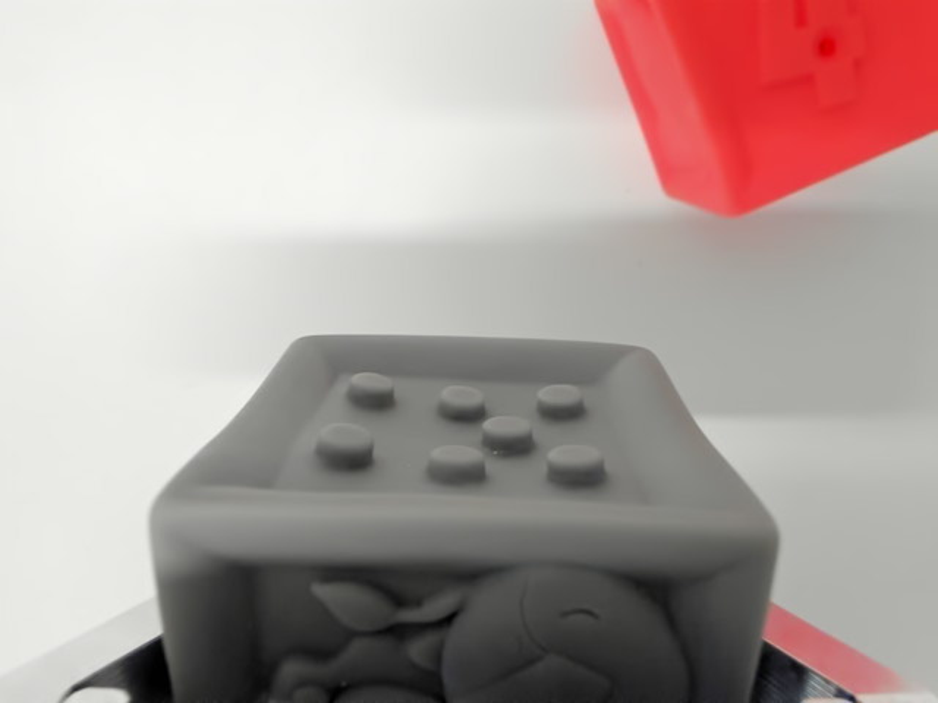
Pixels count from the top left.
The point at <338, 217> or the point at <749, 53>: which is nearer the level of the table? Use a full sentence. The one that's lower is the point at <338, 217>.
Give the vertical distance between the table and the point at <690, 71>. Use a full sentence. Relative to the table, the height of the point at <690, 71> is 5.2 centimetres.
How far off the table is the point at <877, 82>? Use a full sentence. The point at <877, 82> is 5.1 centimetres above the table.
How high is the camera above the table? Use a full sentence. The camera is 20.5 centimetres above the table.
